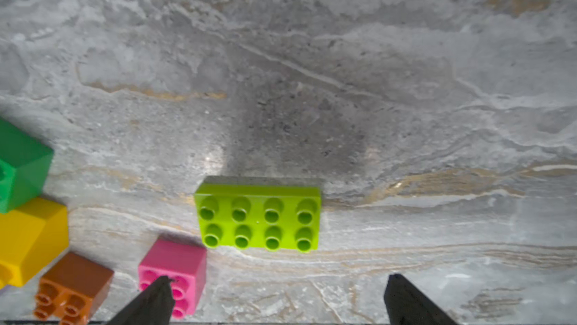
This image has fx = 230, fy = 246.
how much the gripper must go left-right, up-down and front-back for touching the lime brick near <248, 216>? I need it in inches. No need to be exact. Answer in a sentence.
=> Move 1 inch left, 1 inch up and 1 inch forward.
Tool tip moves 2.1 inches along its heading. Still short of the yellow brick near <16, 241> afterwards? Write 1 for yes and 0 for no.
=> 0
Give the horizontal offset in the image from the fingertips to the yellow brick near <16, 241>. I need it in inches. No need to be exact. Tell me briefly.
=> Estimate: 5 inches left.
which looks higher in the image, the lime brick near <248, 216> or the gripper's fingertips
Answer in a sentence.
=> In the image, the lime brick near <248, 216> appears higher than the gripper's fingertips.
